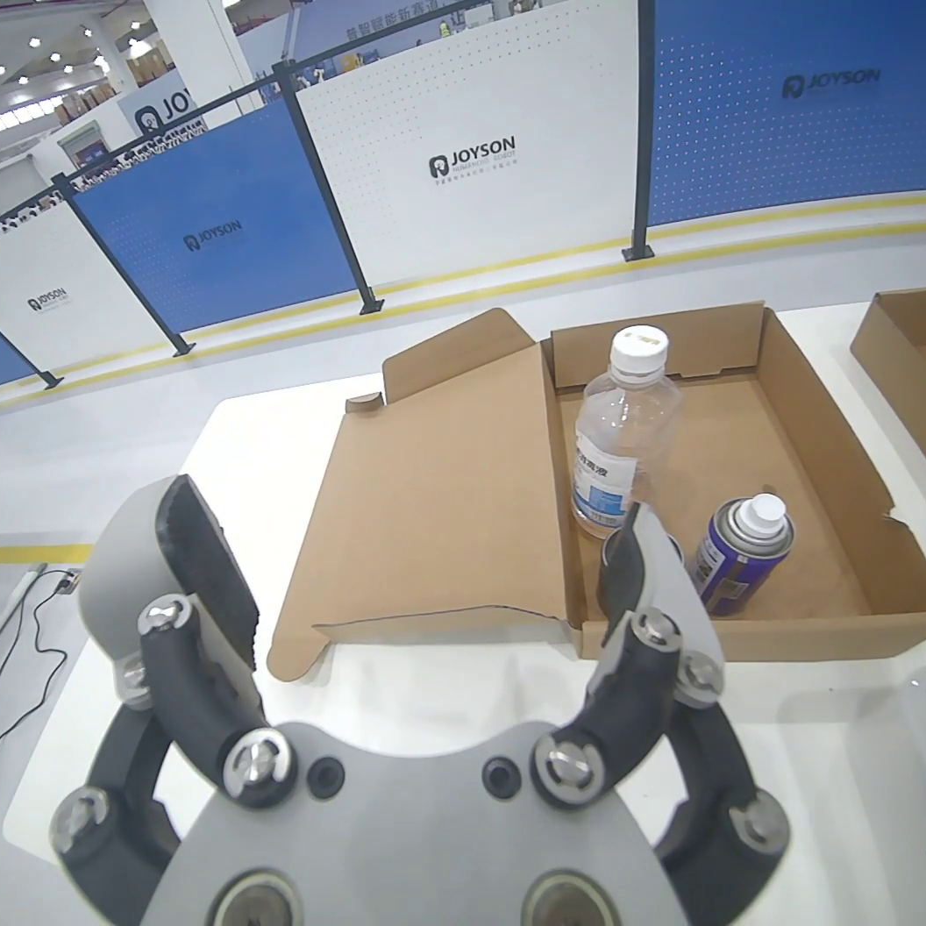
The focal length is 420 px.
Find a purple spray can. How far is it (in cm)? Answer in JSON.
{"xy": [737, 552], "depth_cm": 23.7}
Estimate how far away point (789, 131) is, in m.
1.606
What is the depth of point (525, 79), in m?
1.642
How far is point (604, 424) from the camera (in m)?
0.268
